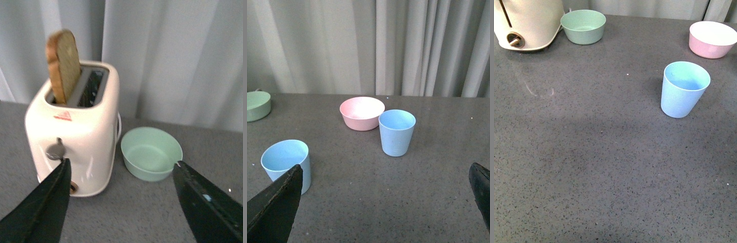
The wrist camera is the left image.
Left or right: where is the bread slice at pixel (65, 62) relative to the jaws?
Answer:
left
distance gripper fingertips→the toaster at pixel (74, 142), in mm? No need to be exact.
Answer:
165
